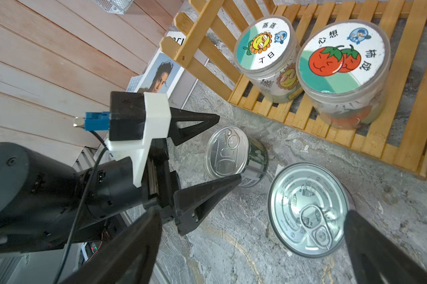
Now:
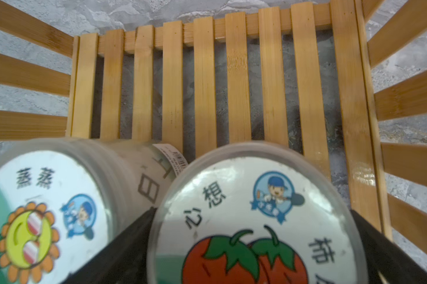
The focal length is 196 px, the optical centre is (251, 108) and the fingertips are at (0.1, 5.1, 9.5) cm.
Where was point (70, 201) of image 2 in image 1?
[279, 32]
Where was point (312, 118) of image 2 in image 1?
[401, 63]
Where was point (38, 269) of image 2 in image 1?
[261, 49]
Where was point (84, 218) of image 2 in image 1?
[281, 37]
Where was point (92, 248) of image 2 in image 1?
[281, 46]
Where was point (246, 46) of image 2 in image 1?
[371, 18]
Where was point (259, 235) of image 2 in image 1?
[346, 47]
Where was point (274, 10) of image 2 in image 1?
[400, 0]
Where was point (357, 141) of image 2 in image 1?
out of view
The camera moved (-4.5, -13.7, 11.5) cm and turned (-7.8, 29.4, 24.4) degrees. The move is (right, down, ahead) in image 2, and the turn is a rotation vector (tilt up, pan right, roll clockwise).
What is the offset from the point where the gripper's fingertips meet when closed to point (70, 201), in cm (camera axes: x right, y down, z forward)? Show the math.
Match in image 1: (279, 32)
Lens distortion: small, but non-square pixels can throw off triangulation
Estimated depth ≈ 8.7 cm
Right of the camera ≈ -8.1 cm
Down from the camera ≈ 3.9 cm
From the fingertips = (right, down, depth) - fingertips = (-8.1, 3.9, 8.7) - (0.1, 5.1, 9.5) = (-8.2, -1.2, -0.8) cm
Between the fingers? no
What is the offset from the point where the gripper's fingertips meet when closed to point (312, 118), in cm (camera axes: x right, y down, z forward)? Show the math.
Match in image 1: (401, 63)
Lens distortion: small
Corrected for the turn = (401, 63) rotated by (7.8, -29.4, -24.4) degrees = (254, 14)
Disparity in y = 14 - 118 = -104 px
Pixels from centre = 14 - 108 = -94 px
Depth = (focal length × move down - pixels from centre × move ahead) / disparity = (196 × (-13.7) - (-94) × 11.5) / (-104) = (-2685.2 - (-1081)) / (-104) = -1604.2 / (-104) = 15.4 cm
Right of the camera = (x - centre x) × depth / focal length = (312 - 251) × 15.4 / 196 = 4.8 cm
Down from the camera = (y - centre y) × depth / focal length = (118 - 108) × 15.4 / 196 = 0.8 cm
From the fingertips = (right, down, depth) - fingertips = (4.8, 0.8, 15.4) - (0.1, 5.1, 9.5) = (4.7, -4.3, 5.9) cm
Between the fingers? no
